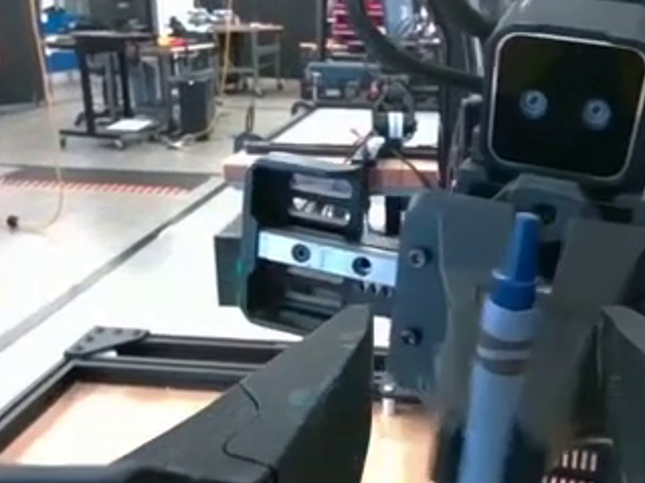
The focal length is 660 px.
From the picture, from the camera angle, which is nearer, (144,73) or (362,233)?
(362,233)

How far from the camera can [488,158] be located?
0.198 meters

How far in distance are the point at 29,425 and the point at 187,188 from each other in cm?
425.6

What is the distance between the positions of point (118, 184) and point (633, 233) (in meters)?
5.023

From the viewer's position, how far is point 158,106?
19.633ft

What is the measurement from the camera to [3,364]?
258.6 cm

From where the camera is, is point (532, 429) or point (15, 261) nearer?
point (532, 429)

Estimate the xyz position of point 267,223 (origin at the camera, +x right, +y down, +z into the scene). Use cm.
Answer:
(-1.6, -0.6, 21.3)

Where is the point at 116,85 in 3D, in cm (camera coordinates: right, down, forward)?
(-173.8, -134.7, 597.8)

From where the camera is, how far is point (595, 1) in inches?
7.44

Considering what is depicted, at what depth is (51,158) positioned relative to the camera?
552.2cm

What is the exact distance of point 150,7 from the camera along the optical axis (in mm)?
5615

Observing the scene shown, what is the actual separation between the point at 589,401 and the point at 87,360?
625 mm

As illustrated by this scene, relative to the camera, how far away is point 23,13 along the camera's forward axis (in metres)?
5.756

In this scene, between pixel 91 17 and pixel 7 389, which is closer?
pixel 7 389

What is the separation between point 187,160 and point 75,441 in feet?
16.555

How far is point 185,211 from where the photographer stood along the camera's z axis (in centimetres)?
430.7

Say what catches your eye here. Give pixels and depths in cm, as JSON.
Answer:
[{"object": "blue crayon", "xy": [494, 372], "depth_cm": 12.0}]
